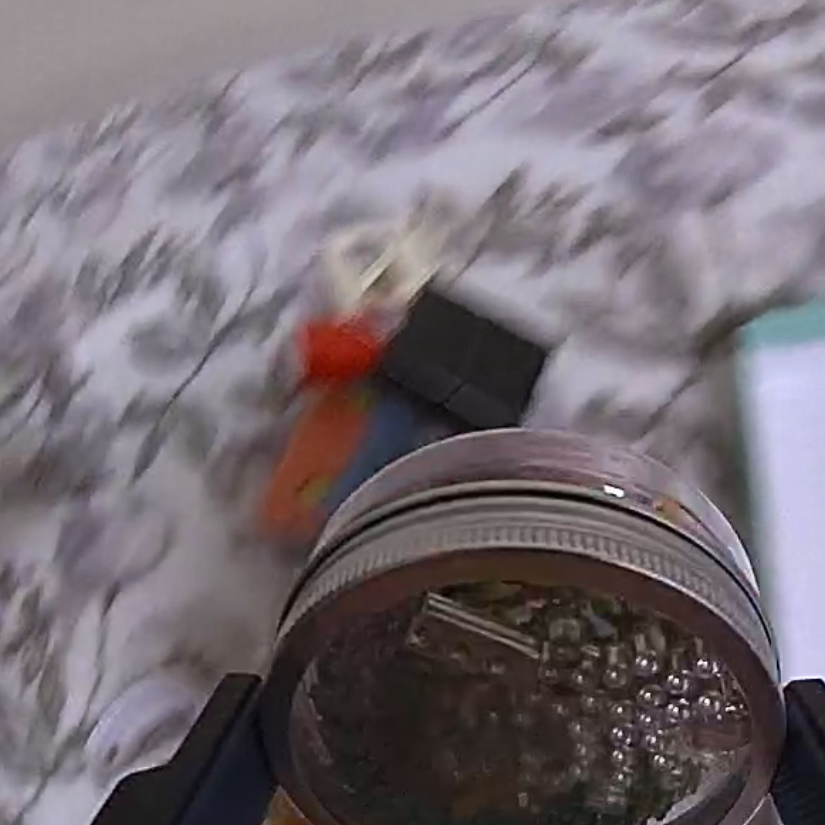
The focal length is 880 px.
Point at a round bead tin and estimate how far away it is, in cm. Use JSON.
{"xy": [528, 706], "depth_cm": 10.1}
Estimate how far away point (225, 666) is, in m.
0.287
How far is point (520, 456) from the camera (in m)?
0.104
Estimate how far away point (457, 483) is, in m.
0.101
